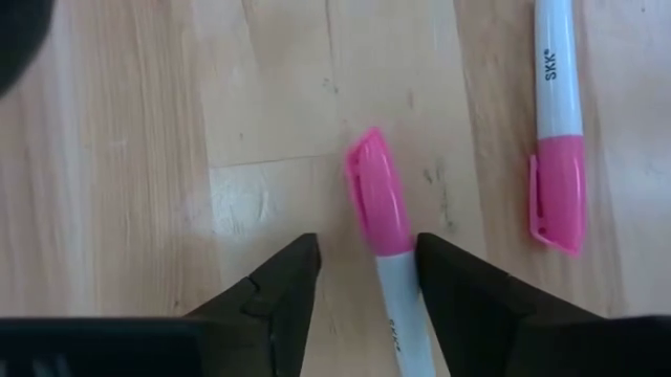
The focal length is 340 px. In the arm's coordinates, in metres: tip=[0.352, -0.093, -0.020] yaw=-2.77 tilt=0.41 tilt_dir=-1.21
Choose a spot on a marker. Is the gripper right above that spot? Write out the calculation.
Marker: pixel (558, 163)
Where the gripper would land: (369, 250)
Offset right in the image ≈ 0.055 m
Offset up in the image ≈ 0.027 m
Image right, in the arm's axes = (cos(yaw), sin(yaw)) = (cos(-2.77), sin(-2.77)) = (-0.932, -0.363)
Image up, in the arm's axes = (-sin(yaw), cos(yaw)) = (0.363, -0.932)
Move = offset right × image right + offset up × image up = 0.055 × (-0.932, -0.363) + 0.027 × (0.363, -0.932) = (-0.041, -0.045) m
New position = tip + move = (0.352, -0.093) + (-0.041, -0.045) = (0.311, -0.138) m
Distance to move = √((-0.041)² + (-0.045)²) = 0.061 m
Lined up (within 0.02 m)? 0.061 ≥ 0.02, so no
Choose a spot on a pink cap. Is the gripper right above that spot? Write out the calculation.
Pink cap: pixel (373, 183)
Where the gripper would land: (369, 250)
Offset right in the image ≈ -0.001 m
Offset up in the image ≈ 0.020 m
Image right, in the arm's axes = (cos(yaw), sin(yaw)) = (cos(-2.77), sin(-2.77)) = (-0.932, -0.363)
Image up, in the arm's axes = (-sin(yaw), cos(yaw)) = (0.363, -0.932)
Move = offset right × image right + offset up × image up = -0.001 × (-0.932, -0.363) + 0.020 × (0.363, -0.932) = (0.008, -0.018) m
New position = tip + move = (0.352, -0.093) + (0.008, -0.018) = (0.360, -0.111) m
Distance to move = √(0.008² + (-0.018)²) = 0.01970 m
Lined up (within 0.02 m)? 0.01970 < 0.02, so yes
